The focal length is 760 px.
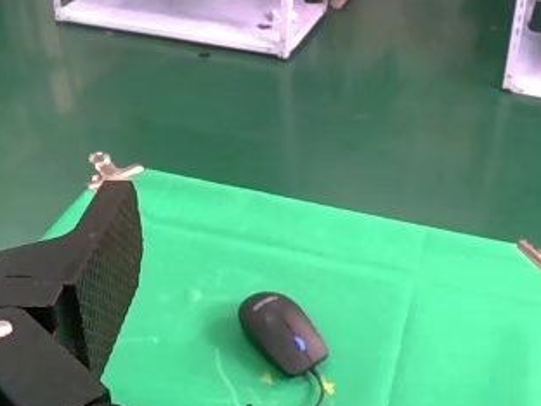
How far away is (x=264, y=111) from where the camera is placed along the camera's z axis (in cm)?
232.0

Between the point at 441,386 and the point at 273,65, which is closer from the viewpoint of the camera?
the point at 441,386

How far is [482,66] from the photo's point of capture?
8.389ft

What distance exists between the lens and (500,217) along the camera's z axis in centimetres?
189.6

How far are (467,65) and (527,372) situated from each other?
1.993 m

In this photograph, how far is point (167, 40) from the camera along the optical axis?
2.713 meters

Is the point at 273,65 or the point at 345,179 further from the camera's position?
the point at 273,65

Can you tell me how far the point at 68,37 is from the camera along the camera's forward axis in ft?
8.927

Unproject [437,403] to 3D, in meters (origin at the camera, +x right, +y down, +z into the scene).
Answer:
(0.155, 0.184, 0.695)

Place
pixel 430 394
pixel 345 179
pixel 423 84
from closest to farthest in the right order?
pixel 430 394, pixel 345 179, pixel 423 84

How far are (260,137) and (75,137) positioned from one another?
0.527 metres

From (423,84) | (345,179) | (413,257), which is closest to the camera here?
(413,257)

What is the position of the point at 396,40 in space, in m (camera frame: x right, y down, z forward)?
(0.466, -0.598, 2.722)

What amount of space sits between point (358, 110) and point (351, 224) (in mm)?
1457

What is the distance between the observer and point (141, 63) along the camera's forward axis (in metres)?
2.566

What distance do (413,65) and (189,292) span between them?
192.6cm

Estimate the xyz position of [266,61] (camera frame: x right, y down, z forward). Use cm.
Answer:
(-1.0, -48.8, 258.6)

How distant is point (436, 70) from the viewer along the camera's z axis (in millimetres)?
2525

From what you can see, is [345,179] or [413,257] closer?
[413,257]

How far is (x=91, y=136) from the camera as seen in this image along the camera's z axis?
2214mm

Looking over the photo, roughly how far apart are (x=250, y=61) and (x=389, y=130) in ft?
2.014

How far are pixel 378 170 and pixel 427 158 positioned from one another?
0.154 metres

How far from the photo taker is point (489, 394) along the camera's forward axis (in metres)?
0.702
